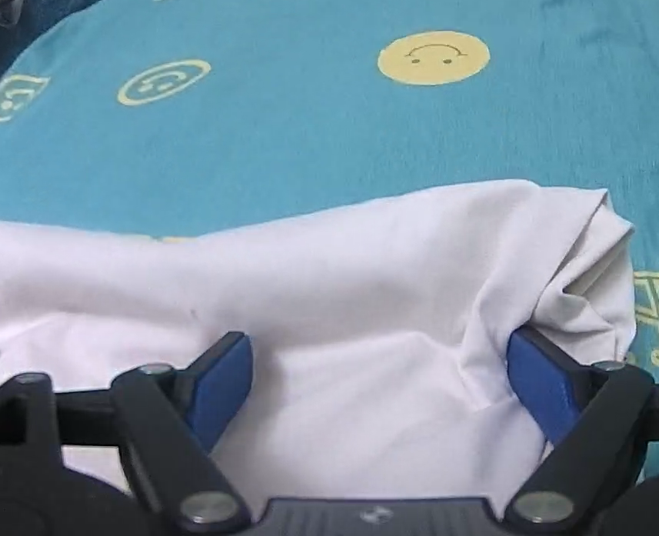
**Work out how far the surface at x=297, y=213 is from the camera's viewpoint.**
Approximately 25.7 centimetres.

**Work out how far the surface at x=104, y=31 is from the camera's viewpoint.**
Approximately 52.7 centimetres.

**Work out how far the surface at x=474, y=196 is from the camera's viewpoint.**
Approximately 14.5 centimetres.

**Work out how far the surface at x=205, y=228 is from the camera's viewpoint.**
Approximately 26.5 centimetres.

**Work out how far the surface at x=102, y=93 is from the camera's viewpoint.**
Approximately 41.6 centimetres.

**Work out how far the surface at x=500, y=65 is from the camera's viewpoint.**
Approximately 31.0 centimetres.

